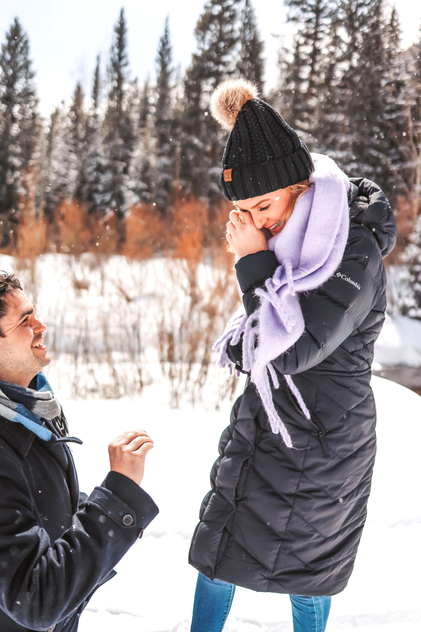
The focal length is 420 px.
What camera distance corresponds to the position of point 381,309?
1269 mm

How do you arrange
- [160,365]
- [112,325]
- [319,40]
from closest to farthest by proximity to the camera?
[160,365], [112,325], [319,40]

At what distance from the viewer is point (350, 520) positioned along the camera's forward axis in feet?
4.25

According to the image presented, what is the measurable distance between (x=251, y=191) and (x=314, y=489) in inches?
34.8

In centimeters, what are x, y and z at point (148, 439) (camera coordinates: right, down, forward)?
(-14, 27, 92)

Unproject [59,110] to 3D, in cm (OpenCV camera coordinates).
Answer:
(-812, -1100, 2259)

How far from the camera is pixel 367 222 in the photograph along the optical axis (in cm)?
120

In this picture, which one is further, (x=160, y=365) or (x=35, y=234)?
(x=35, y=234)

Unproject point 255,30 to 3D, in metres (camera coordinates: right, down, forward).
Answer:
(1.58, -9.95, 14.66)

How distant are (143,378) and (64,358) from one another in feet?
3.45

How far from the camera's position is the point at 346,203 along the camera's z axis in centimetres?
117

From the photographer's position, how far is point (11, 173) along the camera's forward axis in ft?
49.5

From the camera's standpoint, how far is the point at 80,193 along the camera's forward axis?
66.4 feet

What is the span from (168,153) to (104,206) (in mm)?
3878

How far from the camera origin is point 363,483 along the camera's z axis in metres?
1.31

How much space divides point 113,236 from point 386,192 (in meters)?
9.10

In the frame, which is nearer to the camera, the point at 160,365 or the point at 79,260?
the point at 160,365

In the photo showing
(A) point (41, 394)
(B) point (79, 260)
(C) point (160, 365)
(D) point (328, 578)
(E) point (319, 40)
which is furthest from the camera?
(E) point (319, 40)

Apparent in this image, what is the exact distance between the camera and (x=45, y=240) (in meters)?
9.69

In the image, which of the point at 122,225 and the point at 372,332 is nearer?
the point at 372,332

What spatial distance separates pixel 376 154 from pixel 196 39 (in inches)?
305

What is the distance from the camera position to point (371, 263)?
1151 millimetres

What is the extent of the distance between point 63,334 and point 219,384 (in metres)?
2.99
